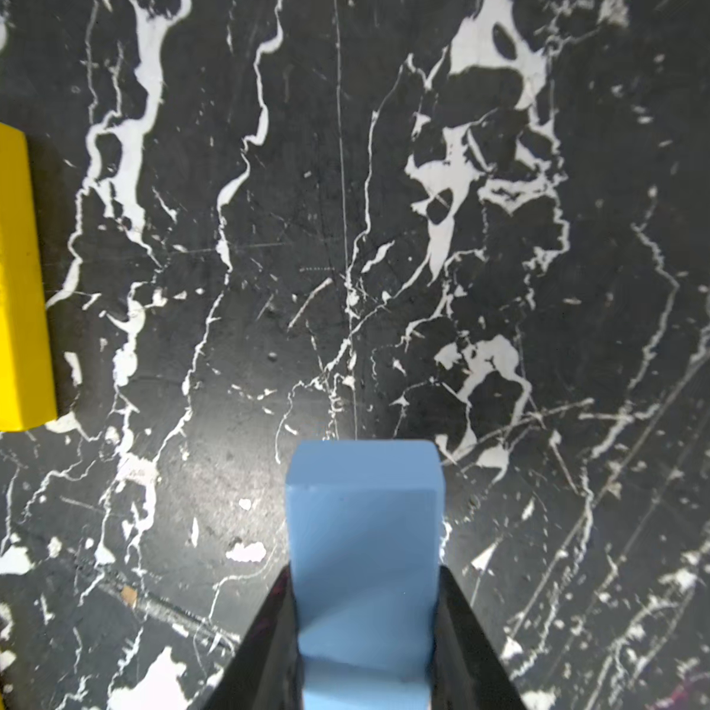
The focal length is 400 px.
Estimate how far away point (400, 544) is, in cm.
7.3
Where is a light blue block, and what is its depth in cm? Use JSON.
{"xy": [364, 491], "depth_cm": 7.1}
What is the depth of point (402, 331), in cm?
12.4
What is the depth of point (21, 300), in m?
0.128
